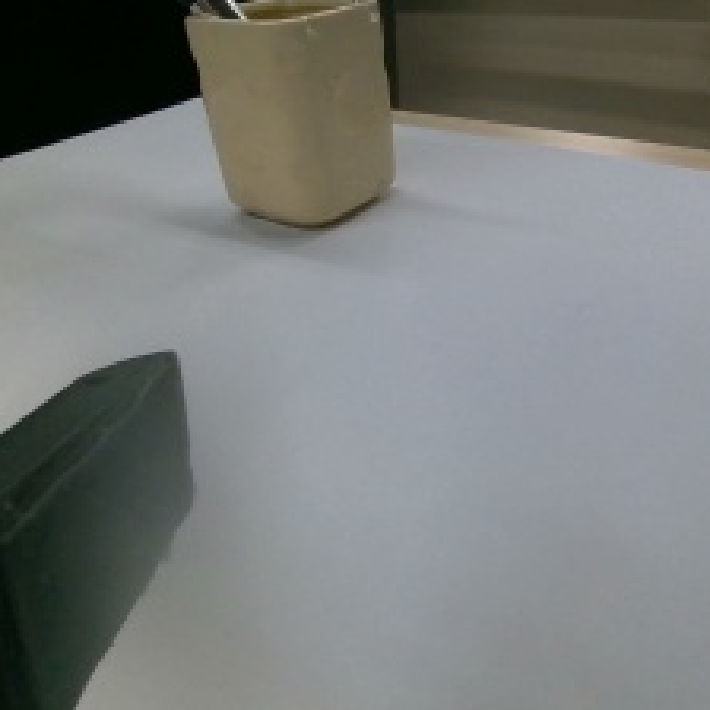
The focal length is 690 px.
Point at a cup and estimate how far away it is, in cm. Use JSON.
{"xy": [293, 83], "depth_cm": 33.6}
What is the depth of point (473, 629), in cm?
17.2
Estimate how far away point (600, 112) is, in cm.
155.0
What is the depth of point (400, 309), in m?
0.305
